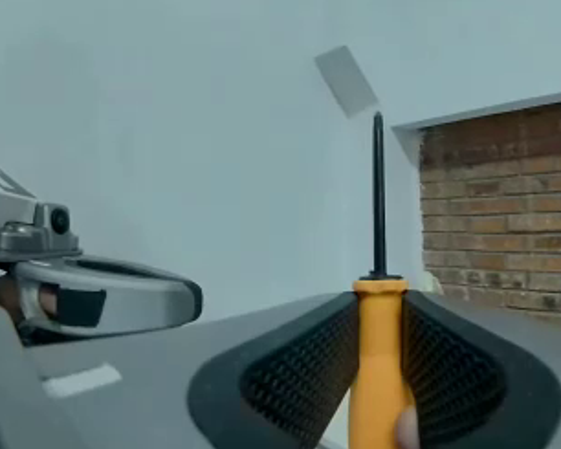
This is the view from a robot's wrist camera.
Where along the depth axis is the screwdriver at x=378, y=371, counting from the camera? I need it in centimetres. Round it. Digits only.
11
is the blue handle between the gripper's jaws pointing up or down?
it's yellow-orange, not blue
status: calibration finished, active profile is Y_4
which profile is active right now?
the active profile is Y_4.
depth from camera for the point at x=314, y=33
I need it in centimetres. Round it. Digits only.
79
How far does the point at x=556, y=273 lie from the point of view of this shot? I need it in centimetres. Round it. Digits only.
53
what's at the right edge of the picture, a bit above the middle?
it's a section of brick wall.
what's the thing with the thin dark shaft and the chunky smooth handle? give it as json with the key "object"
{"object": "screwdriver"}
